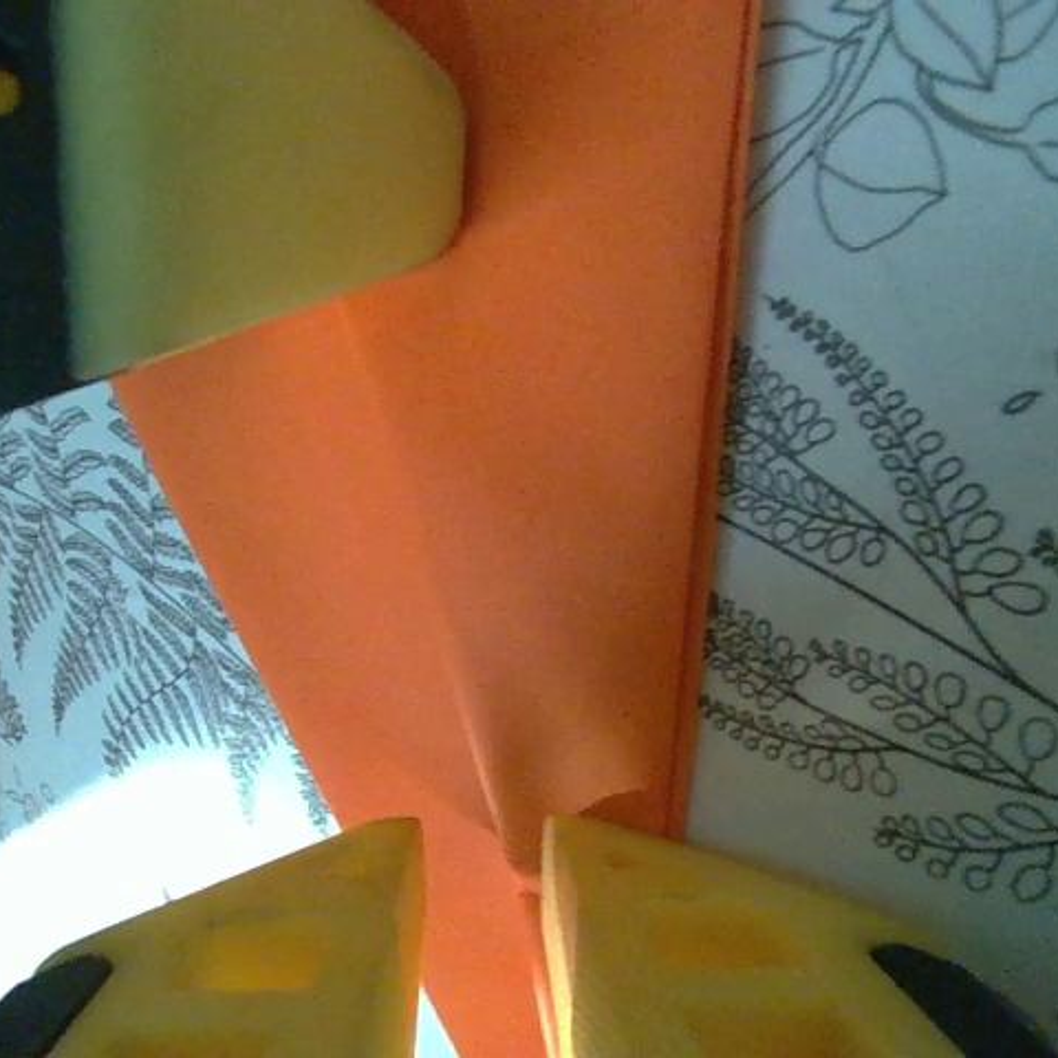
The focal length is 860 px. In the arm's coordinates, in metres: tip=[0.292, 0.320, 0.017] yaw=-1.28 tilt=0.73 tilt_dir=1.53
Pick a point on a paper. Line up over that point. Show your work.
Paper: at (516, 552)
Spot straight below the gripper: (508, 842)
Offset right in the picture ≈ 0.003 m
Offset up in the picture ≈ 0.035 m
Picture right, in the arm's axes = (cos(yaw), sin(yaw)) = (cos(-1.28), sin(-1.28)) = (0.287, -0.958)
Picture up, in the arm's axes = (-sin(yaw), cos(yaw)) = (0.958, 0.287)
Move = offset right × picture right + offset up × picture up = 0.003 × (0.287, -0.958) + 0.035 × (0.958, 0.287) = (0.034, 0.007) m
Goal = tip + move = (0.292, 0.320) + (0.034, 0.007) = (0.326, 0.327) m
Length of the move = √(0.034² + 0.007²) = 0.035 m
Lined up before moving (within 0.02 m)? 0.035 ≥ 0.02, so no
